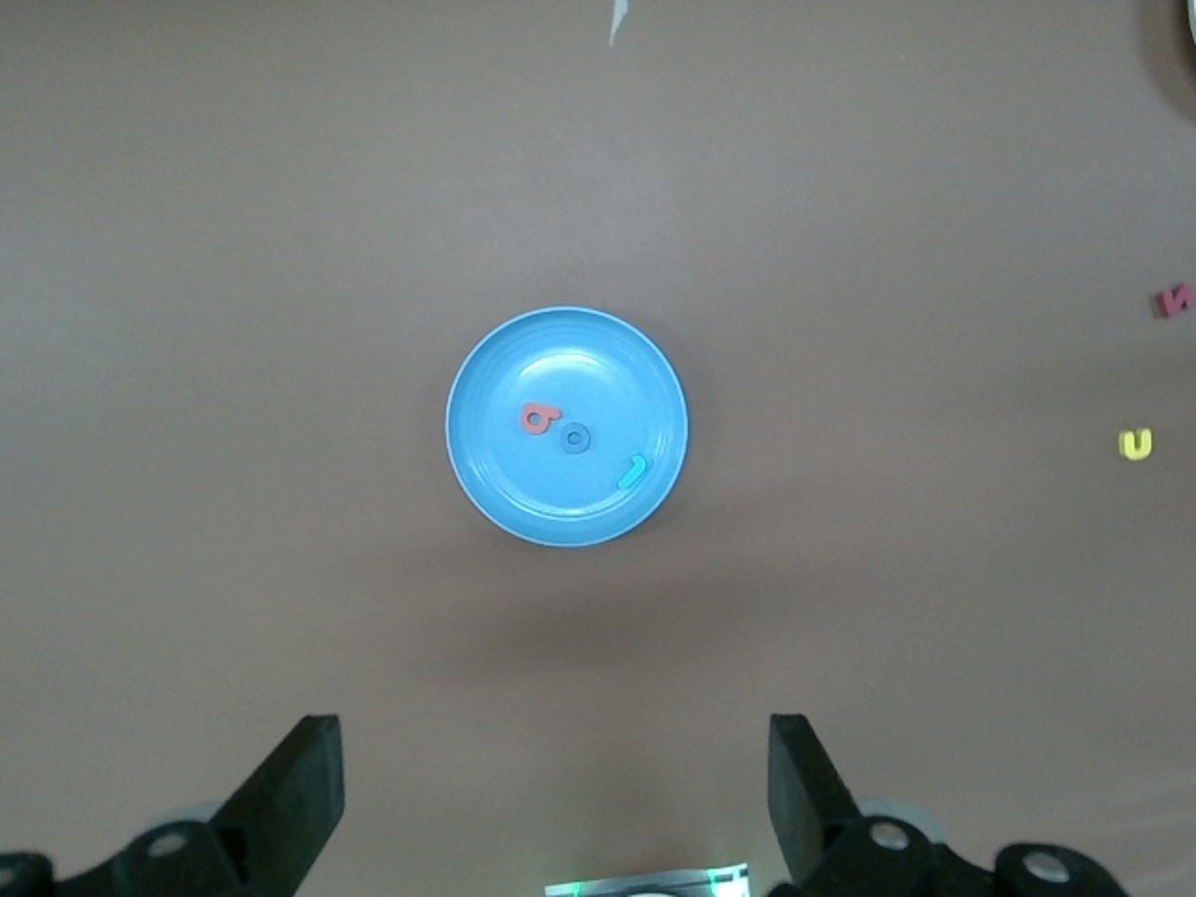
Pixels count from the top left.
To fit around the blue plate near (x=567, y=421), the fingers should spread 20 cm.
